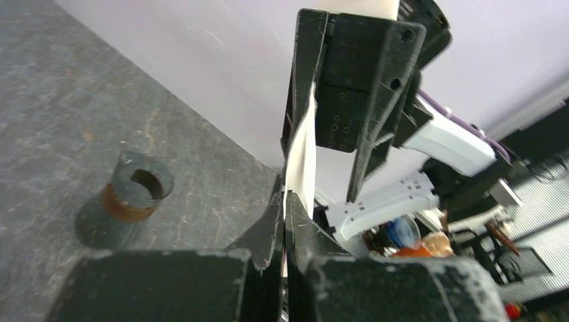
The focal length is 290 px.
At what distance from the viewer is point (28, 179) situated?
0.390 meters

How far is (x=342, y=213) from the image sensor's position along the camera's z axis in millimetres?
533

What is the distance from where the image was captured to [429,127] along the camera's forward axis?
1.188 ft

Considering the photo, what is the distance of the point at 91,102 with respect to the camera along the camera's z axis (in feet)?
1.762

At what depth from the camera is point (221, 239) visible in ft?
1.803

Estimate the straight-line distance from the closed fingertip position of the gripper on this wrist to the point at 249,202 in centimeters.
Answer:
52.9

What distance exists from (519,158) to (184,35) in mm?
933

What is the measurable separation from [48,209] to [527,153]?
3.404 feet

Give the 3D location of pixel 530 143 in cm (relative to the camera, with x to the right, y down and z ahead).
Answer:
(63.4, -4.8, 75.3)

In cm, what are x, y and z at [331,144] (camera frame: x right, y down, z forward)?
(3.5, -1.4, 23.9)

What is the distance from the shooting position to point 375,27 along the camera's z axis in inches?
7.81

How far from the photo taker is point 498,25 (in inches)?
24.00

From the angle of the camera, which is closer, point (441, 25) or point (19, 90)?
point (441, 25)

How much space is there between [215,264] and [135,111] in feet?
2.160

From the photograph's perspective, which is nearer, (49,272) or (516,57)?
(49,272)

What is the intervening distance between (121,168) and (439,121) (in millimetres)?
401

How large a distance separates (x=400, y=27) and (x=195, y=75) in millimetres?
653

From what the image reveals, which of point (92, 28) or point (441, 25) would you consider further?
point (92, 28)

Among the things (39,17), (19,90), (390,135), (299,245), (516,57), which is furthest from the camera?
(516,57)

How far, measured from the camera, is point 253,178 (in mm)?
734

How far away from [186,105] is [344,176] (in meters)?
0.480

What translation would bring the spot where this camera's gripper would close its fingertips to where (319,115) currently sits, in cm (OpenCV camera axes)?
(2.6, -5.6, 8.2)

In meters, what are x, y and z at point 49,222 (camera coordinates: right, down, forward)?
(-0.314, 0.080, 0.376)

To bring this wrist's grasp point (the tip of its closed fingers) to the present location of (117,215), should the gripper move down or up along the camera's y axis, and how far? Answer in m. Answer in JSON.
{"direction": "down", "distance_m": 0.048}

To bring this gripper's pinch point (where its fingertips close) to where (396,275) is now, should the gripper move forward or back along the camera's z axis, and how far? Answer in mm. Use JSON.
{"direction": "back", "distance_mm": 118}

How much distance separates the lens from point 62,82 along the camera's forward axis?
522mm

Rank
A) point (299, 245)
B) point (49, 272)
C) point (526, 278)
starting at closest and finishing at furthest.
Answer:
point (299, 245)
point (49, 272)
point (526, 278)
